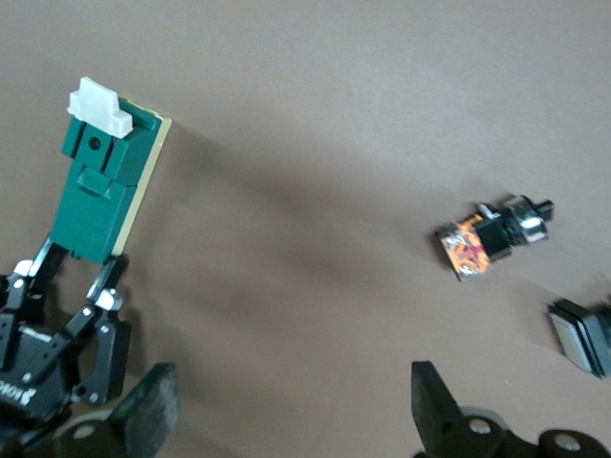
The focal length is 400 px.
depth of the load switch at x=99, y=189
~0.288 m
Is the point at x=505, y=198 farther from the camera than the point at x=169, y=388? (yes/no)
yes
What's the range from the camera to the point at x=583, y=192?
~0.281 m
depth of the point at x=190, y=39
~0.289 m
